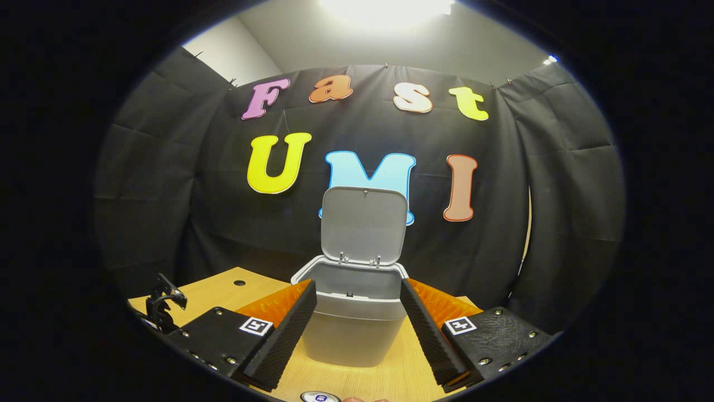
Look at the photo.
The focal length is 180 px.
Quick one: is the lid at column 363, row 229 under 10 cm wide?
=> No
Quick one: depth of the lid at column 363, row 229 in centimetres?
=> 40.3
